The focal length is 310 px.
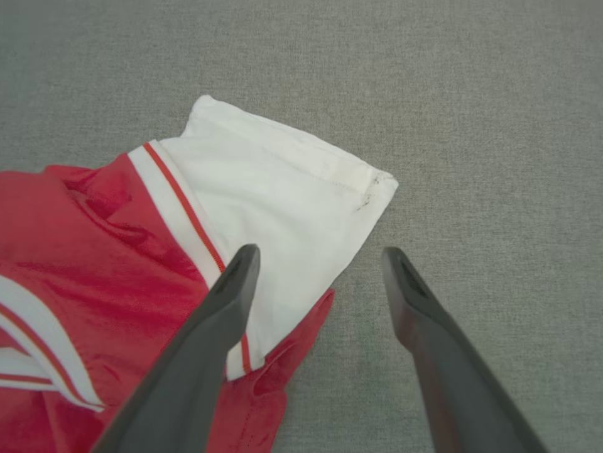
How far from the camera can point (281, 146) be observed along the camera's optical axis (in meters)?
0.182

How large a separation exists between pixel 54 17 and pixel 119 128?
126 millimetres

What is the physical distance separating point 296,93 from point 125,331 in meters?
0.168

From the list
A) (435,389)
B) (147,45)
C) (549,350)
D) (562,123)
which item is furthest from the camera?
(147,45)

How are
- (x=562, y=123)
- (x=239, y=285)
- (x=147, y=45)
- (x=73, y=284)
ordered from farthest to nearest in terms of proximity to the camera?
(x=147, y=45) > (x=562, y=123) > (x=73, y=284) > (x=239, y=285)

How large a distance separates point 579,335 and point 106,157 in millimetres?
303

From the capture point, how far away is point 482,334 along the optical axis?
0.551ft

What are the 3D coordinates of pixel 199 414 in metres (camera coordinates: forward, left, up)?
(0.062, 0.021, -0.038)

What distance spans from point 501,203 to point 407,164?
6.2 cm

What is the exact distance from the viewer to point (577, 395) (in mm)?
161

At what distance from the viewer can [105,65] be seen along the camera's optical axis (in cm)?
21.4

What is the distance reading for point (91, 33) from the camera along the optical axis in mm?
224

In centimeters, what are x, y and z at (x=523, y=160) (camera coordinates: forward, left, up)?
(19.0, -14.2, 4.2)

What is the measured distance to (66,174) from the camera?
6.46 inches

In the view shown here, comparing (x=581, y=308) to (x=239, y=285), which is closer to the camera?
(x=239, y=285)

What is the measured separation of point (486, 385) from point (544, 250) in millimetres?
160

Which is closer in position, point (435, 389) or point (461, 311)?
point (435, 389)

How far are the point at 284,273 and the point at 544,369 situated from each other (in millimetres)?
155

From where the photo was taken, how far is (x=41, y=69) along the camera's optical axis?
0.216 metres

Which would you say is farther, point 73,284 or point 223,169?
point 223,169

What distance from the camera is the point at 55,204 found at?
0.476 feet

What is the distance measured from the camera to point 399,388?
0.164 m

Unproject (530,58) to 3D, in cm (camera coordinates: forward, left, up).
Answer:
(21.1, -16.5, 12.1)
